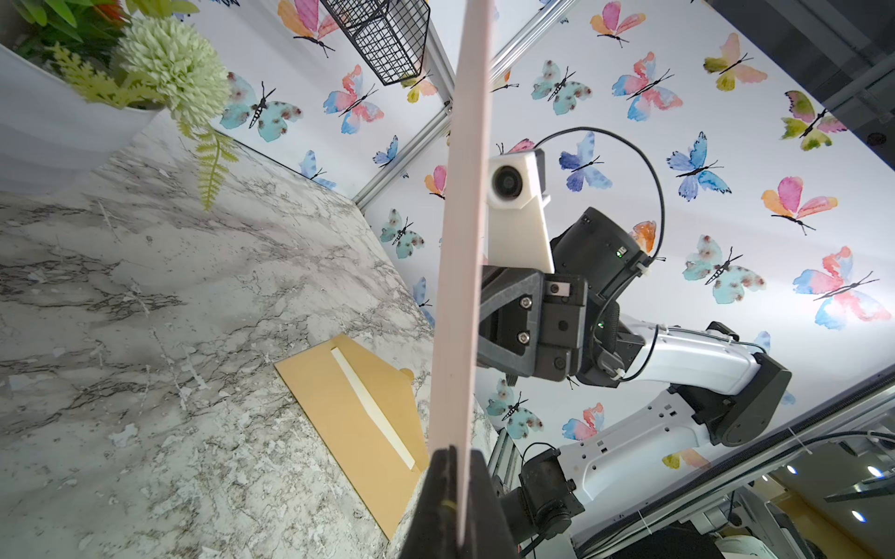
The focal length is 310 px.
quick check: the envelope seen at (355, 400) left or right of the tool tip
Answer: Left.
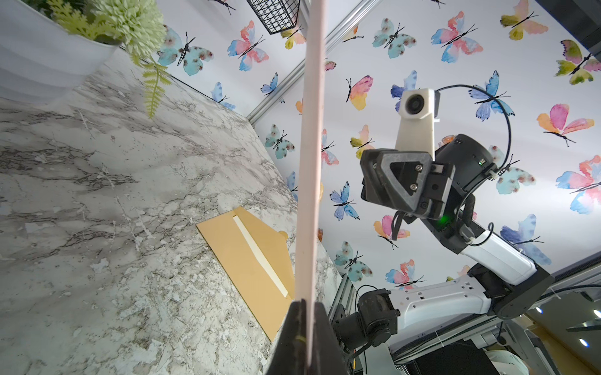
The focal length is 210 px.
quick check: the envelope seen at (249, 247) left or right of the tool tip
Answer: Left.
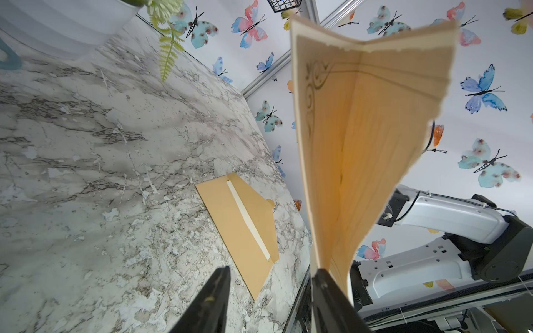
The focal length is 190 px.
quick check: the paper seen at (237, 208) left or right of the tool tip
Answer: Left.
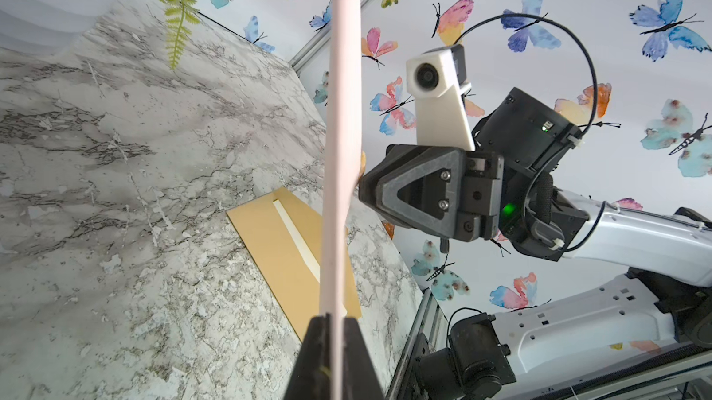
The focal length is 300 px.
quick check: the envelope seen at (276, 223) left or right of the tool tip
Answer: Left.
